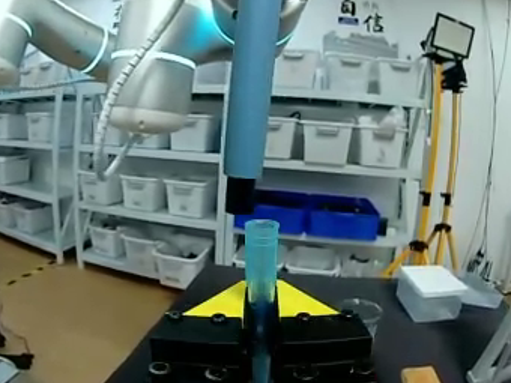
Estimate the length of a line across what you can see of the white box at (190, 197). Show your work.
Physical span ≈ 24.3 cm
Opposite edges: (190, 179), (190, 217)
Apparent span = 217 - 179 = 38 px
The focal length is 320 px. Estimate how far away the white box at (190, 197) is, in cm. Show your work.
Distance from the camera = focal length * physical span / apparent span = 320 * 24.3 / 38 = 204.6 cm
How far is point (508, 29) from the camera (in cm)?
201.6
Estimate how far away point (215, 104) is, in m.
2.287
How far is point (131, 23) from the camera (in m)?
0.307
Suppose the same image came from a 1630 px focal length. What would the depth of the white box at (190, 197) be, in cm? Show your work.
Distance from the camera = focal length * physical span / apparent span = 1630 * 24.3 / 38 = 1042.3 cm
